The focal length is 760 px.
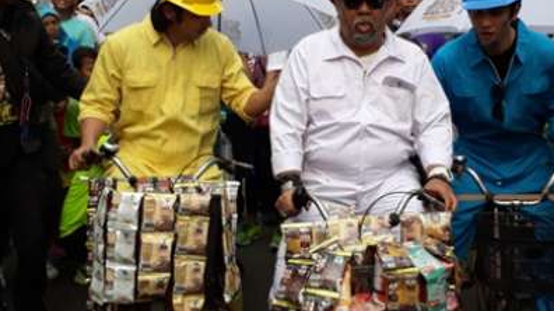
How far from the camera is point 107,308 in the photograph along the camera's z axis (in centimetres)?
347

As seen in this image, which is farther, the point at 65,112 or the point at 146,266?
the point at 65,112

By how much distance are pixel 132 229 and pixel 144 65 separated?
2.94 ft

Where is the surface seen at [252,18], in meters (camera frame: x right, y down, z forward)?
(-0.22, -1.25, 6.96)

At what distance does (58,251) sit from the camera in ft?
21.3

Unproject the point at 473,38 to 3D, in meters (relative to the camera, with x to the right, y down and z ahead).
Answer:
(1.02, -0.61, 3.86)

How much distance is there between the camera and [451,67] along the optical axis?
12.7 feet

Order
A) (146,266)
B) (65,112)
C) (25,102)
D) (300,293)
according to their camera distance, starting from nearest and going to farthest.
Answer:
(300,293) < (146,266) < (25,102) < (65,112)

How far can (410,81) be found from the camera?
11.1ft

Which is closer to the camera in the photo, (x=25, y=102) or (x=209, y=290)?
(x=209, y=290)

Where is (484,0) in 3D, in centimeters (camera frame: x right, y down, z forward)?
(100, -75, 356)

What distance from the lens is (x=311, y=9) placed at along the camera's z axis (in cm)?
664

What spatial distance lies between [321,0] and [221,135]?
261 centimetres

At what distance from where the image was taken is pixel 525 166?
3818mm

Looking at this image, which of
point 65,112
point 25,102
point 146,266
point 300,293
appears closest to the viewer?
point 300,293

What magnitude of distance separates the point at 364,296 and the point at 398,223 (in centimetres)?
33

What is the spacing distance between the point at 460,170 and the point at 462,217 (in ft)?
1.84

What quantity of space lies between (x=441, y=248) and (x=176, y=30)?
1.71 metres

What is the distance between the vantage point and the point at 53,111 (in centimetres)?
556

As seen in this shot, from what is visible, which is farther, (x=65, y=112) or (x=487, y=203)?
(x=65, y=112)

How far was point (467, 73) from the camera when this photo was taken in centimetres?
382

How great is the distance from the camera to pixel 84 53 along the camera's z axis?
6674 mm

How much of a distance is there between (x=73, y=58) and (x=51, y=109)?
2.07m
